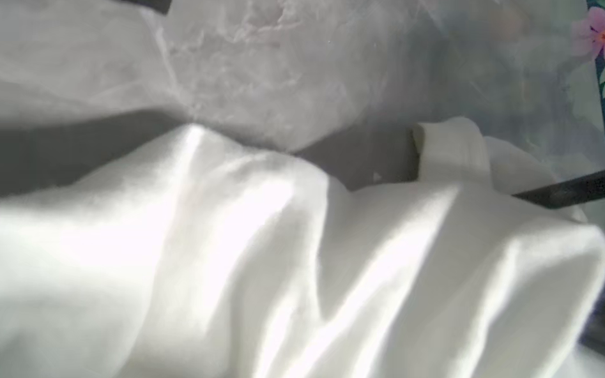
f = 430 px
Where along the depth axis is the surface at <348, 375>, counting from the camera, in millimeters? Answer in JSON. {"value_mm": 113}
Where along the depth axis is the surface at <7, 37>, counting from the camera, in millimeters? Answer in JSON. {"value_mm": 79}
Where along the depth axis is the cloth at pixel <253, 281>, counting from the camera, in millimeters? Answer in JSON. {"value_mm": 105}
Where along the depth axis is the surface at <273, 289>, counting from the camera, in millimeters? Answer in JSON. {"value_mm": 105}
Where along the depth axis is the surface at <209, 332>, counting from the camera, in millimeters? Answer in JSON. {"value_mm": 97}
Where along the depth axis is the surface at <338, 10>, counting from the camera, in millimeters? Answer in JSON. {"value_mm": 181}
